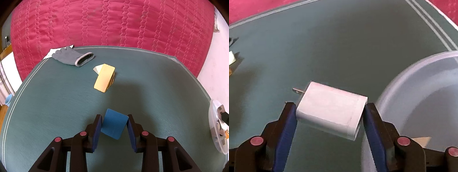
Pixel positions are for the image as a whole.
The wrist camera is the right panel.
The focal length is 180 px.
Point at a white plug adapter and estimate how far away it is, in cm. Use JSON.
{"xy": [331, 113], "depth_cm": 10.9}
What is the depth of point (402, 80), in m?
0.18
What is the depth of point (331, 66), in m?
0.28
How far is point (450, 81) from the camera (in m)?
0.18
